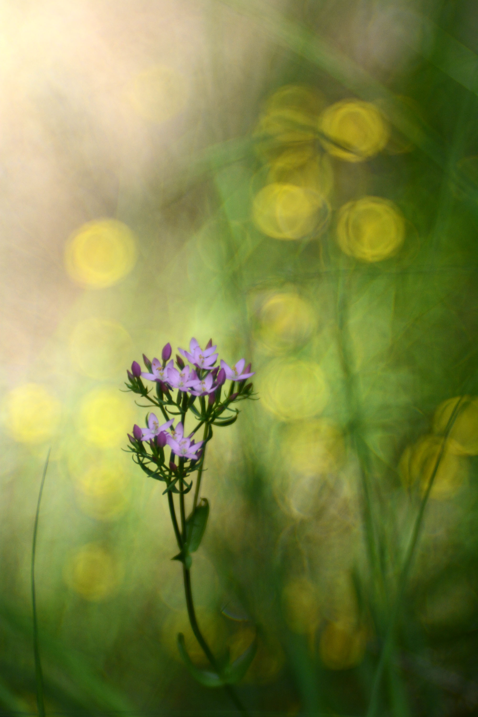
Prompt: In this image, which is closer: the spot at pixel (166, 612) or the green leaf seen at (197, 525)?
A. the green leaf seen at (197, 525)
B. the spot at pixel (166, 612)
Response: A

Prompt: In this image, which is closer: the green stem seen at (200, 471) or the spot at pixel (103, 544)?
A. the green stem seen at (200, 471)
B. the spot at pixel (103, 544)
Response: A

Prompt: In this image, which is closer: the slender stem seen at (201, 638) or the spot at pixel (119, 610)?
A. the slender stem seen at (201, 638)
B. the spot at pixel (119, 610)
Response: A

